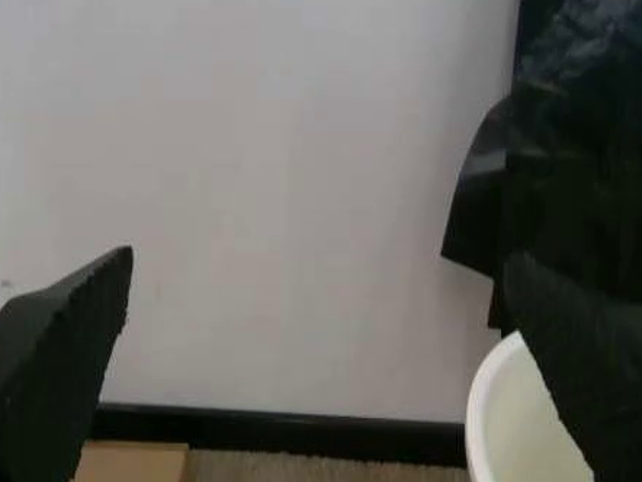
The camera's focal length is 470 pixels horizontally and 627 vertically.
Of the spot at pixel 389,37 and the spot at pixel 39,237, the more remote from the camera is the spot at pixel 39,237.
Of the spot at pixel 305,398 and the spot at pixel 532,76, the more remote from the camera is the spot at pixel 305,398.
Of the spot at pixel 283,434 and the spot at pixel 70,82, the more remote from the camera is the spot at pixel 283,434.
